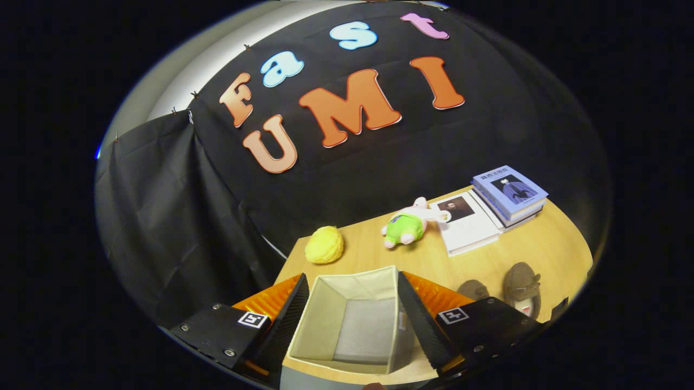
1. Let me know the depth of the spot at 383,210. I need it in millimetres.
855 mm
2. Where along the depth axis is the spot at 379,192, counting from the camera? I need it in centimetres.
80.8 cm
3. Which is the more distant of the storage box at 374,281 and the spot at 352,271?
The spot at 352,271
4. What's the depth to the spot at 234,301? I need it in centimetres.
70.6 cm
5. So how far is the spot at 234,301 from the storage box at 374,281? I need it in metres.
0.965 m
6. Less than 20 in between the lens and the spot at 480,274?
Yes
